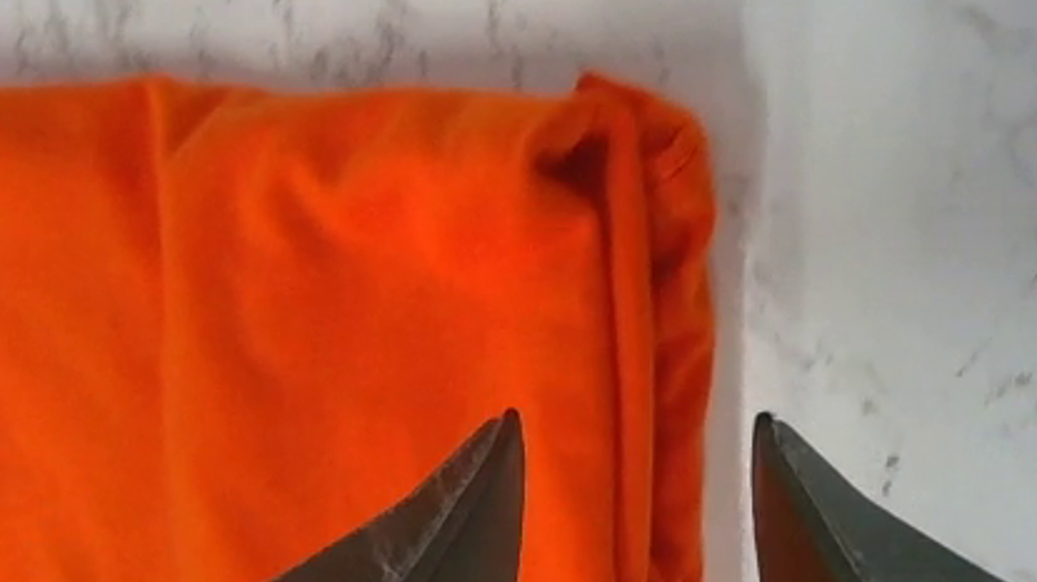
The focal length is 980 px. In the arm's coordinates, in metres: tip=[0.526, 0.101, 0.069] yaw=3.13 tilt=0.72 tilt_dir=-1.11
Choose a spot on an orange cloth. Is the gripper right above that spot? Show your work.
Orange cloth: at (198, 318)
Spot straight below the gripper: (738, 351)
Gap right in the picture: about -0.106 m
Gap up in the picture: about 0.007 m
Picture right, in the arm's axes = (cos(yaw), sin(yaw)) = (cos(3.13), sin(3.13)) = (-1.000, 0.012)
Picture up, in the arm's axes = (-sin(yaw), cos(yaw)) = (-0.012, -1.000)
Move = gap right * picture right + gap up * picture up = -0.106 * (-1.000, 0.012) + 0.007 * (-0.012, -1.000) = (0.106, -0.008) m
New position = tip + move = (0.526, 0.101) + (0.106, -0.008) = (0.632, 0.093) m
Distance to move = sqrt(0.106^2 + (-0.008)^2) = 0.106 m
Lined up (within 0.02 m)? 0.106 >= 0.02, so no
